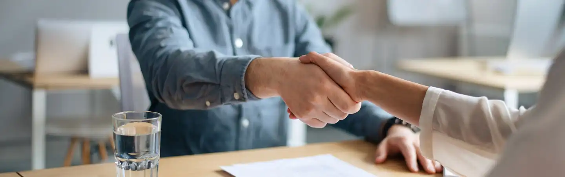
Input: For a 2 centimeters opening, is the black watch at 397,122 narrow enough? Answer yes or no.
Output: No
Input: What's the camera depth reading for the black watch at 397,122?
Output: About 151 centimeters
